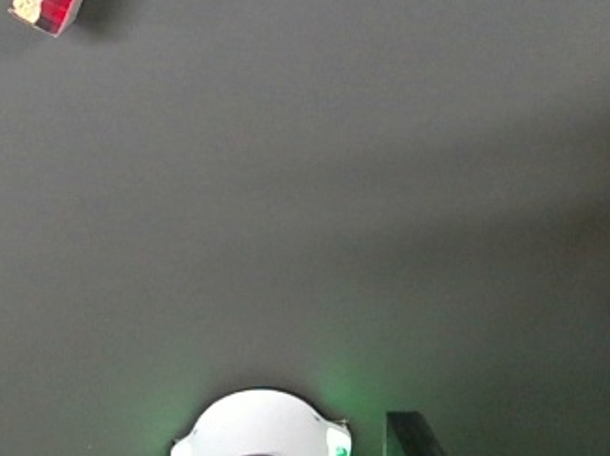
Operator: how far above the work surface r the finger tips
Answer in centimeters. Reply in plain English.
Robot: The fingertips are 48.7 centimetres off the work surface.
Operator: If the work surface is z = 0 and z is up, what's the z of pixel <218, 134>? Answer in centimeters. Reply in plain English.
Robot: Measured up from the work surface, pixel <218, 134> is at 0.0 centimetres.
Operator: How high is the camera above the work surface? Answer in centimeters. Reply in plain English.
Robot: The camera is 62.2 centimetres above the work surface.
